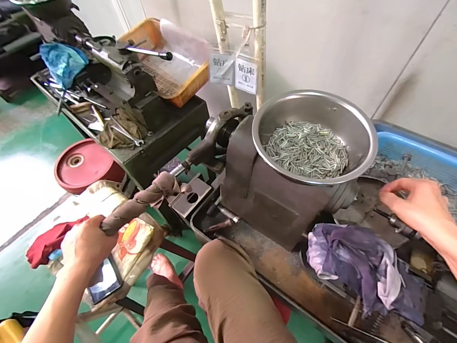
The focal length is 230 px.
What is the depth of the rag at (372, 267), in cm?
36.5
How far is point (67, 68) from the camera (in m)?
0.666
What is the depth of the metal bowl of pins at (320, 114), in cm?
37.6
